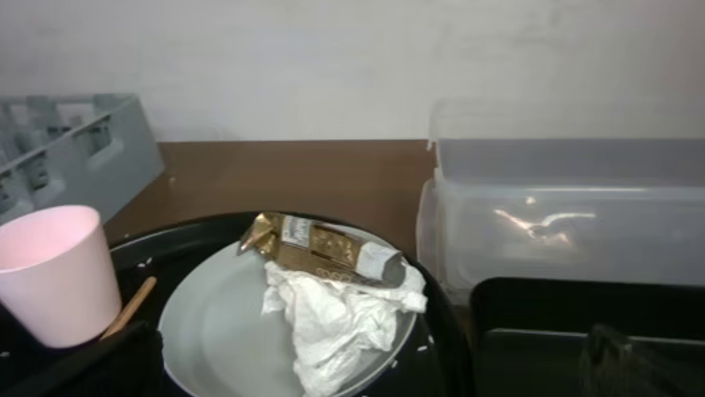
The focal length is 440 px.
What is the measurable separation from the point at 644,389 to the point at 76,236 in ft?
1.215

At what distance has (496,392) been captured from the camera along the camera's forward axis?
27.1cm

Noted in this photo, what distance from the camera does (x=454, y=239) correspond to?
1.021 feet

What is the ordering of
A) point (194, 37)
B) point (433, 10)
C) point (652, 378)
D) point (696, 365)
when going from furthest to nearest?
point (194, 37) → point (433, 10) → point (696, 365) → point (652, 378)

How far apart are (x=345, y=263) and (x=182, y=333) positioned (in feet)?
0.437

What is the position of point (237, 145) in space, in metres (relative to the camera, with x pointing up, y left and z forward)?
(0.078, 0.167, 0.650)

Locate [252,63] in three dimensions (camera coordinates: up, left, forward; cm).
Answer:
(18.6, 13.6, 60.3)

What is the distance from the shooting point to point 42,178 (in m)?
0.424

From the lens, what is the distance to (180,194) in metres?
0.535

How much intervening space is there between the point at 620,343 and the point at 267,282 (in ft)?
1.041

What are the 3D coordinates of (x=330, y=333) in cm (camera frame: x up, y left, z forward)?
(-8.6, 1.4, 28.3)

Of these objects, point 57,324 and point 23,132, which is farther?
point 23,132

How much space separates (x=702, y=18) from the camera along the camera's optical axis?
0.484 m

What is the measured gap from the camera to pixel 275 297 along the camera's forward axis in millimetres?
357

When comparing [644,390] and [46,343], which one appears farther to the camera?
[46,343]

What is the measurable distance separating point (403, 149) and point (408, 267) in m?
0.301

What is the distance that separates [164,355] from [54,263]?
0.302ft

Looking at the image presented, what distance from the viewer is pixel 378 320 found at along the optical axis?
0.960 feet

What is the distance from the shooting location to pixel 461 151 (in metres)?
0.460

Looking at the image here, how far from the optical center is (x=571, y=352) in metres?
0.289

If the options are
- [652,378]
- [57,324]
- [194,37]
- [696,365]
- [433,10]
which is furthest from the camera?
[194,37]

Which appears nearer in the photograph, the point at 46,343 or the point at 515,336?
the point at 515,336

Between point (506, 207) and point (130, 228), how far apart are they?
389 mm
